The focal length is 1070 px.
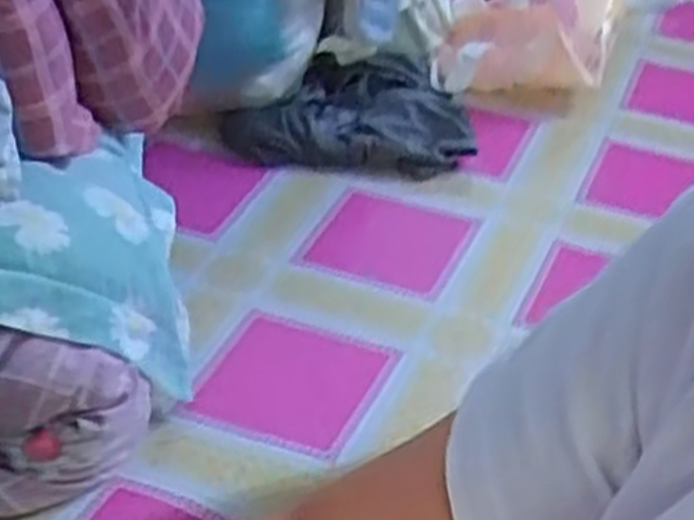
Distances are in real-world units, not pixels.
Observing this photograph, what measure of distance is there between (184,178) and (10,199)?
1.373ft

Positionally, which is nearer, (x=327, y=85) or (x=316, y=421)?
(x=316, y=421)

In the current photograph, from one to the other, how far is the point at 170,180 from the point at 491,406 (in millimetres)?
919

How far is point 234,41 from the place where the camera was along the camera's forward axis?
119.8 cm

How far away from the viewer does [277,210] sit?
1194 mm

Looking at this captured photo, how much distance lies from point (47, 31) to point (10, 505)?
1.222ft

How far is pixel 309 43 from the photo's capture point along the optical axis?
1.334 meters

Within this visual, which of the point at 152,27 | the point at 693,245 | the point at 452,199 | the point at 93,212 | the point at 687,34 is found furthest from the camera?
the point at 687,34

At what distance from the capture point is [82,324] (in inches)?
32.13

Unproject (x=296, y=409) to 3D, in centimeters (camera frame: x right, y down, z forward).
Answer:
(-4.7, 14.0, 100.2)

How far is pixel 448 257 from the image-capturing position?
1145mm

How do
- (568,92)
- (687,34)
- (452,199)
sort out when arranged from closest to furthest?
1. (452,199)
2. (568,92)
3. (687,34)

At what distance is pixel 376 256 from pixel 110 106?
32.5cm

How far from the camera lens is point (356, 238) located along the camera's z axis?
1.152 m

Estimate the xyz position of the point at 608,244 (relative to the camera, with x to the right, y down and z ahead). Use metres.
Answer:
(0.294, -0.018, 1.208)

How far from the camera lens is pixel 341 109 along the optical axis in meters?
1.278

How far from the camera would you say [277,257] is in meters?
1.144

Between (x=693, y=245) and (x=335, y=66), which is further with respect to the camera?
(x=335, y=66)

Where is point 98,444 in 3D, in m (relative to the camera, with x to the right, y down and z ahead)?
(-0.195, 0.144, 0.833)

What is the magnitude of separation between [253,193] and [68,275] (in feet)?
1.304

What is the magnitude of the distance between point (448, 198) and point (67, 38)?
0.509m

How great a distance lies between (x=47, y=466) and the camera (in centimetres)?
82.4

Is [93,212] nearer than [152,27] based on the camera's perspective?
Yes
